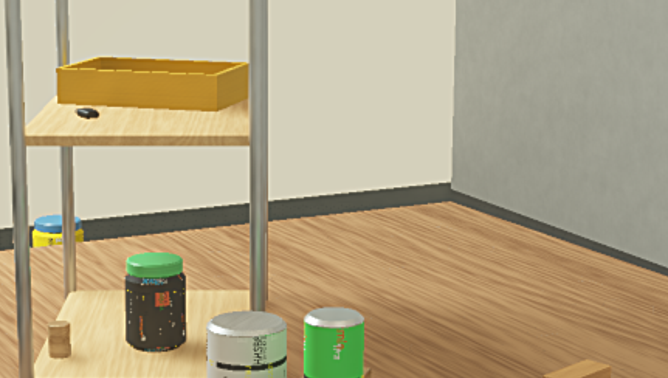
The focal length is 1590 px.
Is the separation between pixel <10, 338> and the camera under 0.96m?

Nope

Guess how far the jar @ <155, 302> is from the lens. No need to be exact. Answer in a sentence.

It's 1.7m away.

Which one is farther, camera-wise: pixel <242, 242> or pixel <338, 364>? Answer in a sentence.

Pixel <242, 242> is further.

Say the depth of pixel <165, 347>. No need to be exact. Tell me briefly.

Close to 1.7m.

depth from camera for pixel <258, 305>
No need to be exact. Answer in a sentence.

The depth is 1.6m.

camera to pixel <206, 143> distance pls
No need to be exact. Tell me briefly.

Looks like 1.6m.

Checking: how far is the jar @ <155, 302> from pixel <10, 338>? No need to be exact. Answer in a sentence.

I'd say 0.2m.

